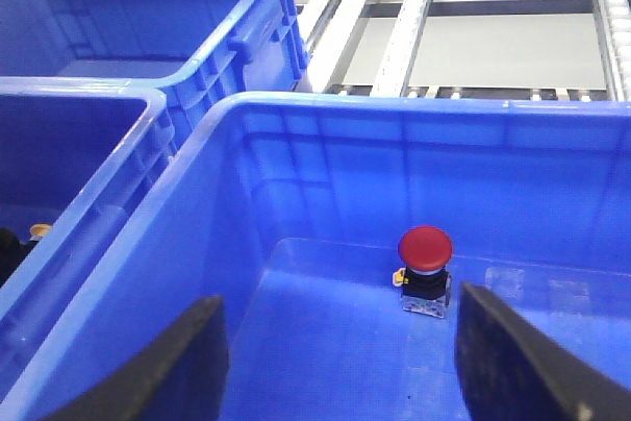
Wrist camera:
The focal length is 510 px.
Relative to the gripper, the crate near x=281, y=211 is on the left.
The remaining forward travel before the fingers are even with the crate near x=281, y=211 is 319 millimeters.
